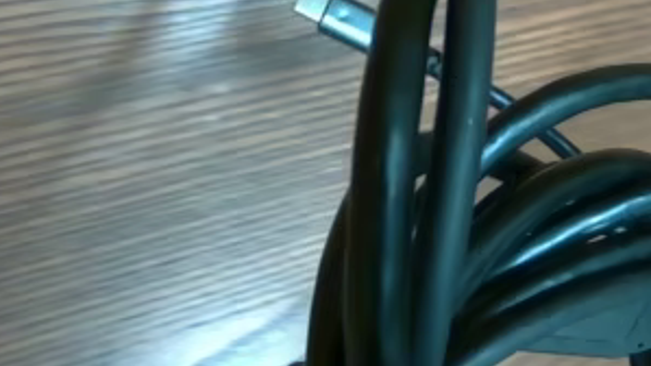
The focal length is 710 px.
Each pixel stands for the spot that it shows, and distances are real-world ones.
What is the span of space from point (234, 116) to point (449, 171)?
0.167m

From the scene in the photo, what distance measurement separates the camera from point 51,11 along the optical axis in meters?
0.214

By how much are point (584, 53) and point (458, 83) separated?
218mm

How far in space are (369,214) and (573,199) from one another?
4.1cm

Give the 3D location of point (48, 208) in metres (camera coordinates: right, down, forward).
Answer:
(-0.085, 0.007, 0.227)

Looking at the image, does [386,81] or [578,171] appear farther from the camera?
[578,171]

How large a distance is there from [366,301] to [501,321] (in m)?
0.030

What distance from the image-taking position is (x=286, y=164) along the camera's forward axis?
0.805ft

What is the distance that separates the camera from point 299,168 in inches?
9.73

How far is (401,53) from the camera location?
0.246 feet

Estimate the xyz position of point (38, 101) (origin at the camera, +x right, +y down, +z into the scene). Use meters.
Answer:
(-0.086, -0.025, 0.219)

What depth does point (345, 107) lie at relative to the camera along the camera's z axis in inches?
9.72

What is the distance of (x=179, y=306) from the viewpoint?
24.6cm

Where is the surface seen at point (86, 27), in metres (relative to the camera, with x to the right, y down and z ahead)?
(-0.072, -0.047, 0.218)

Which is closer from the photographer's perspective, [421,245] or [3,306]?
[421,245]

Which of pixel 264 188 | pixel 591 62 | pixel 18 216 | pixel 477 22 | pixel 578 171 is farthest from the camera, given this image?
pixel 591 62

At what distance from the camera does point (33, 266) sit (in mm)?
230

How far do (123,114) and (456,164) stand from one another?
170 mm

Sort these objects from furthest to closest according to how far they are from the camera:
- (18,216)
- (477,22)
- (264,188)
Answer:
(264,188), (18,216), (477,22)

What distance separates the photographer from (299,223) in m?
0.252

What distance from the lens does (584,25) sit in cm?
26.8

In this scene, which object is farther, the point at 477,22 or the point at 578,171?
the point at 578,171

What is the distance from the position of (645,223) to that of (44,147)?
17.9 centimetres
